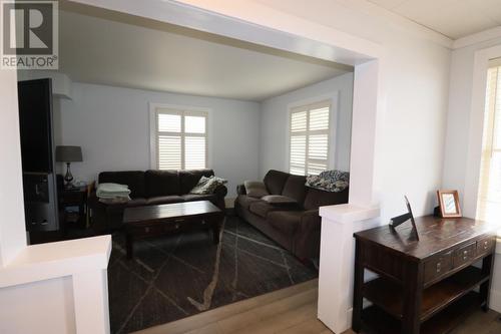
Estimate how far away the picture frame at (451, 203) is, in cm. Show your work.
Edge pixels: (449, 189), (449, 217)
Real span ≈ 26.4 cm
Span in pixels = 217 - 189 = 28 px
Focal length ≈ 230 px
Distance from the camera = focal length × real span / span in pixels = 230 × 26.4 / 28 = 216.9 cm
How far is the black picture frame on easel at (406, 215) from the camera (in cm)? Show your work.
Edge pixels: (405, 195), (417, 240)
Real span ≈ 36.5 cm
Span in pixels = √((417 - 405)² + (240 - 195)²) = 47 px
Distance from the camera = focal length × real span / span in pixels = 230 × 36.5 / 47 = 178.6 cm
